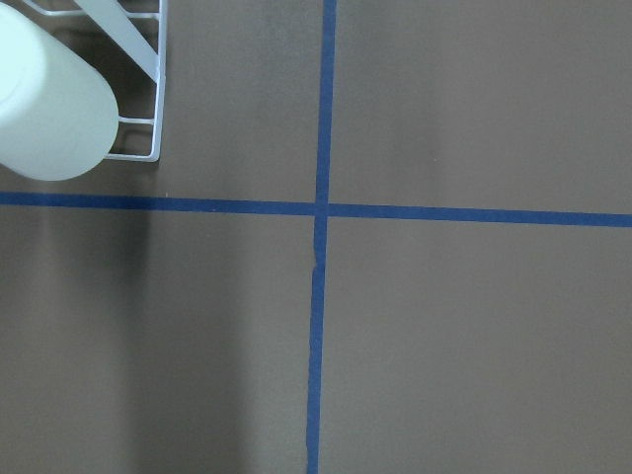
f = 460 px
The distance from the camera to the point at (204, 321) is 343 millimeters.
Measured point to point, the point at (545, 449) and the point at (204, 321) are 279 millimeters apart.
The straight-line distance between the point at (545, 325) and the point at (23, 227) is 402 millimeters.
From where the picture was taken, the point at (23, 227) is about 339 millimeters away.
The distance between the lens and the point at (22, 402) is 338 millimeters.
